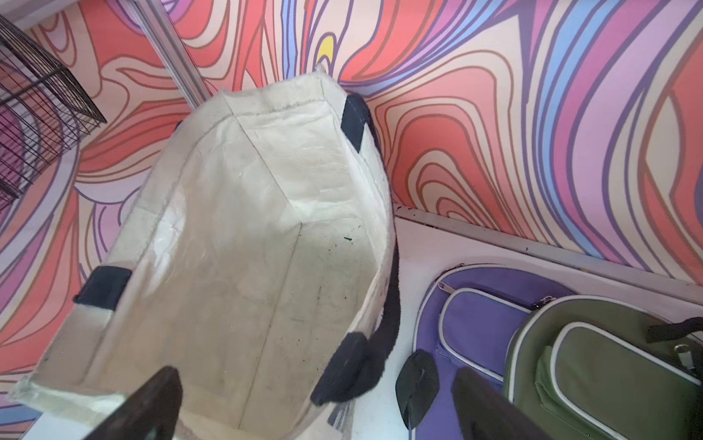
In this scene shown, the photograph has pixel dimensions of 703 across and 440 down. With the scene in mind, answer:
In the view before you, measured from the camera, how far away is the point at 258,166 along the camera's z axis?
40.3 cm

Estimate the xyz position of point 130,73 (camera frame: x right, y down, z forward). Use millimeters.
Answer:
(-367, -226, 439)

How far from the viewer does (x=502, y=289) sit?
365 mm

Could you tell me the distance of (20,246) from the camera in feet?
1.208

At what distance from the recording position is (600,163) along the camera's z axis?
33.3cm

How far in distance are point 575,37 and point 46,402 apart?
0.455 metres

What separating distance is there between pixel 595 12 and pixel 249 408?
0.497 metres

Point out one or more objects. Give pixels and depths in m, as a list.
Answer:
- purple case (474, 318): 0.349 m

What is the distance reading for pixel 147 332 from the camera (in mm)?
248

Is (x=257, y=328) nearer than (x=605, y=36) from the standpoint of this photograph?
No

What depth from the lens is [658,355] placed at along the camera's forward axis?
29.5cm

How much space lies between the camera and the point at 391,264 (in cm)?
19.1

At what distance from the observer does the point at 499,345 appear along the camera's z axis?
1.084 ft

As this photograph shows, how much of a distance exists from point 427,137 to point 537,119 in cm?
11.7

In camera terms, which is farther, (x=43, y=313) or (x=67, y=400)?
(x=43, y=313)

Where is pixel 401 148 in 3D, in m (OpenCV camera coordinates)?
(0.069, -0.096, 0.435)

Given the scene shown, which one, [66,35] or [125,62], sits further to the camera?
[125,62]

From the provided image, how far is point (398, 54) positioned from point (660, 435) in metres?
0.390
